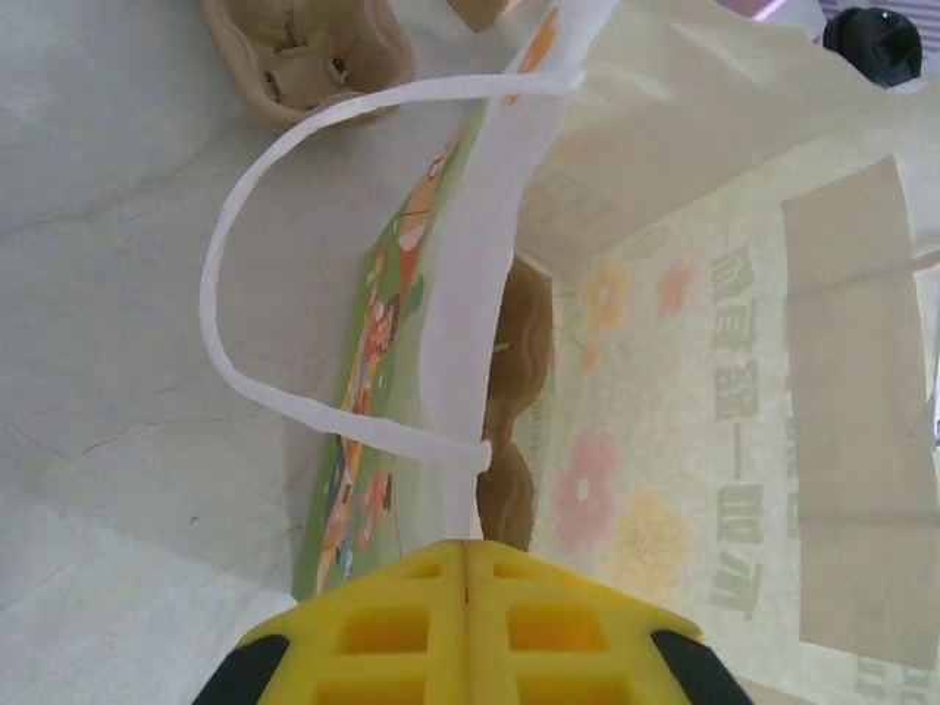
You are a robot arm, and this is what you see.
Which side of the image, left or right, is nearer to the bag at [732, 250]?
right
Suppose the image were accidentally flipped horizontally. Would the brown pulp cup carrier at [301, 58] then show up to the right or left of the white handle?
right
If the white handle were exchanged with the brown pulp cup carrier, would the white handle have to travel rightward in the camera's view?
no
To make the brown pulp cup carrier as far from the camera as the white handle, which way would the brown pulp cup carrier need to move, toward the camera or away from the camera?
toward the camera
